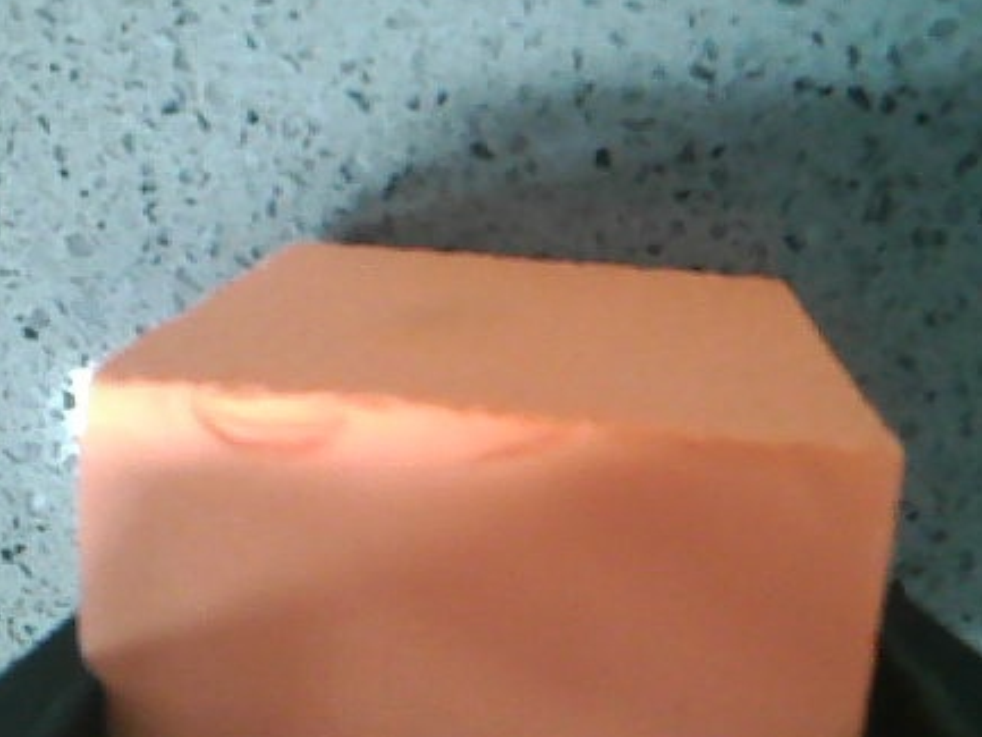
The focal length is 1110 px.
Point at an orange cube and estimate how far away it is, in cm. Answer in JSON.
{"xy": [484, 574], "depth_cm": 8.1}
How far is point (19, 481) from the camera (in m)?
0.16
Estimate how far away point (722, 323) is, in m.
0.11
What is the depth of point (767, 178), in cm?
13.2
